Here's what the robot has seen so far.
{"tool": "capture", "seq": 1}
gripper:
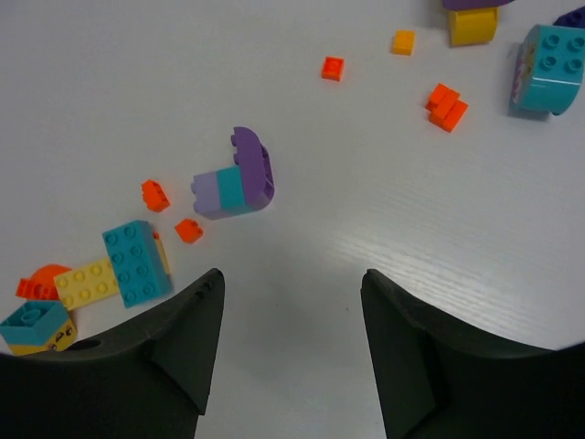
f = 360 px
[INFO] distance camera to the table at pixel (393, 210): 28.3 cm
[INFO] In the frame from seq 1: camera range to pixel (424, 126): 28.9 cm
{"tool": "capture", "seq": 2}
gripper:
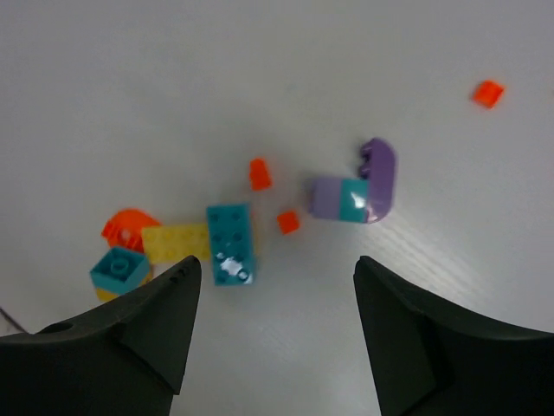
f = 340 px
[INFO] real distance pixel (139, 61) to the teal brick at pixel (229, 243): 18.1 cm
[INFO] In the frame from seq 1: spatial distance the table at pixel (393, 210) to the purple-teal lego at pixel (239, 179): 12.2 cm
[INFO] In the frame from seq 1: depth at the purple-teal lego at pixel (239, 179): 27.3 cm
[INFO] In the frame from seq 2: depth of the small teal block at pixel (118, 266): 27.3 cm
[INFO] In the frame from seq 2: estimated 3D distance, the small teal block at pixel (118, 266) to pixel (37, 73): 19.8 cm
